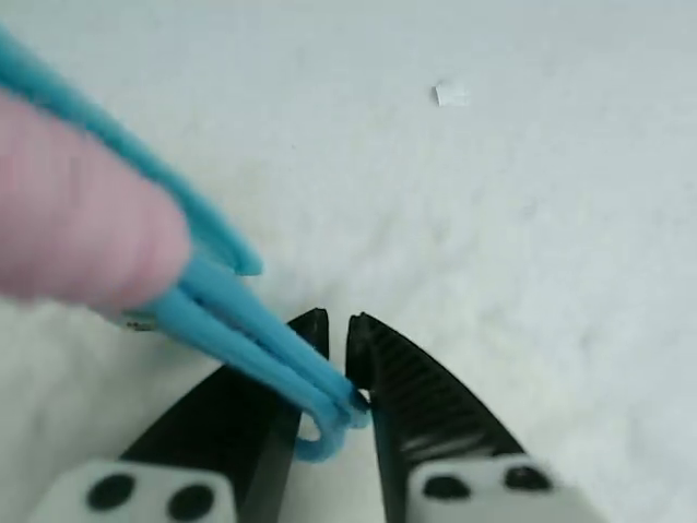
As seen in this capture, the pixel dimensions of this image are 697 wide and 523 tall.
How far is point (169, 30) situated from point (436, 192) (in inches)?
6.26

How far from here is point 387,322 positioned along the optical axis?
0.17m

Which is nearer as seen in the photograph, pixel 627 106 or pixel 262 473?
pixel 262 473

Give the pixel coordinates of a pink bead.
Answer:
(75, 217)

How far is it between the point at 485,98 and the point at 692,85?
0.09 metres

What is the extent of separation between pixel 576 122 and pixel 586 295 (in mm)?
78

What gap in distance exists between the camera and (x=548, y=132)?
7.98 inches

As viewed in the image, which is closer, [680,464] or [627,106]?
[680,464]

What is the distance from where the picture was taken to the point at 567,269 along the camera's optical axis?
17.4cm

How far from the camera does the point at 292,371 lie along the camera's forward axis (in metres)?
0.09

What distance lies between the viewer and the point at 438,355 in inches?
6.34

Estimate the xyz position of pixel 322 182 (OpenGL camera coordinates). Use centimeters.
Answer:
(-1.0, 3.1, -19.6)

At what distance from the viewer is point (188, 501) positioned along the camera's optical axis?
2.84 inches

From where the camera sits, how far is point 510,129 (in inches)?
8.05

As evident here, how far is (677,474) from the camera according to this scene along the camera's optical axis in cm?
14.3

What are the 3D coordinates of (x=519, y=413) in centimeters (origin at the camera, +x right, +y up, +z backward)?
(5.2, -4.6, -15.2)

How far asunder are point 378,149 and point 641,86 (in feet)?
0.39

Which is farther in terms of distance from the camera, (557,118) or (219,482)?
(557,118)
